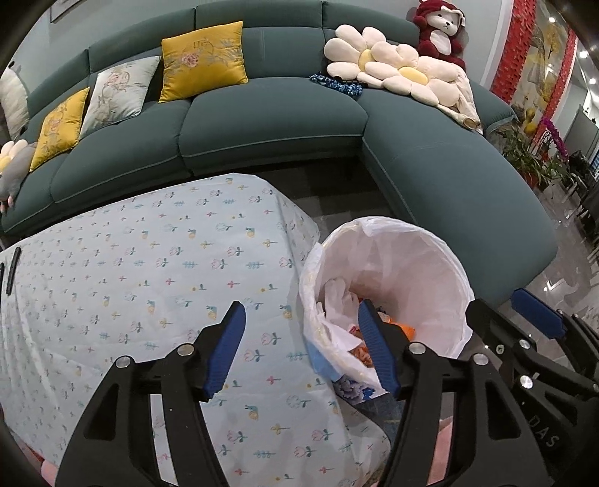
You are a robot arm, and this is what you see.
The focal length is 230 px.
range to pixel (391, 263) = 39 centimeters.
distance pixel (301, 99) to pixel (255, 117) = 21 centimeters.
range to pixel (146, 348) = 23 centimeters.
